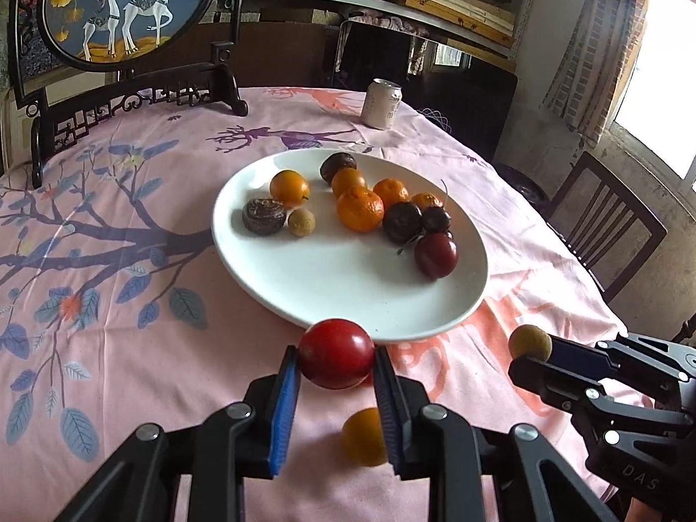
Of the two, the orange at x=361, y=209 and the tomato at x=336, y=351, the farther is the orange.
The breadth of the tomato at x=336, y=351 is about 2.9 centimeters.
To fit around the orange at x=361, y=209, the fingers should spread 4.5 centimeters.
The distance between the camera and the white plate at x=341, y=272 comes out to 25.7 centimeters.
